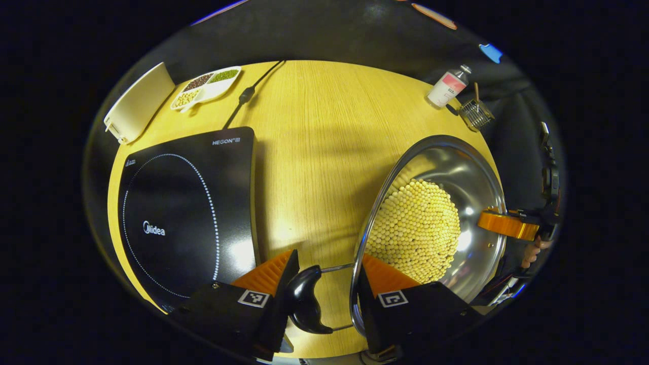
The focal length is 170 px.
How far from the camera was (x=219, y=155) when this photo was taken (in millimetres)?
145

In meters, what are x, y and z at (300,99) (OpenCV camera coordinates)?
(-0.041, -0.167, 0.238)

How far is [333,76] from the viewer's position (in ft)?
0.890

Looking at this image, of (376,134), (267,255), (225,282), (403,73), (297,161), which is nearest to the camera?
(225,282)

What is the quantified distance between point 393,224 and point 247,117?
27.3 cm

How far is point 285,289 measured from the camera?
0.087 m

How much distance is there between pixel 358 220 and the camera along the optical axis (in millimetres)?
196

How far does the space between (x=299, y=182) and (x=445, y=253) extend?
23.9 cm

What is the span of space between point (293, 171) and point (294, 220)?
0.229 ft

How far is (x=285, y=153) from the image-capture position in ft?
0.678

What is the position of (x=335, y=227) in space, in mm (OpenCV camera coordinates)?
(14, 58, 190)

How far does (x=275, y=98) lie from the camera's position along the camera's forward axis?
231 mm

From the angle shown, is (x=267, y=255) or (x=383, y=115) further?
(x=383, y=115)

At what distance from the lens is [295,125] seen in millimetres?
222

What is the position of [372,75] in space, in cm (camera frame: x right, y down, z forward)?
(11.9, -30.7, 29.8)

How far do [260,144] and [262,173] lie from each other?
0.048 metres

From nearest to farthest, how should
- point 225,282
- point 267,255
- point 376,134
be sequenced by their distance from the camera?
point 225,282 → point 267,255 → point 376,134

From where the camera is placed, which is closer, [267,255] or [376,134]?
[267,255]

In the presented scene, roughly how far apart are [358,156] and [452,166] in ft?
0.463

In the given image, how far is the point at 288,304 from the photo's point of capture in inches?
3.12

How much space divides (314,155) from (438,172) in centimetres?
18.1

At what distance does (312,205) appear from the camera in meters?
0.194

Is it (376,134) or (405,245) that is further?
(376,134)
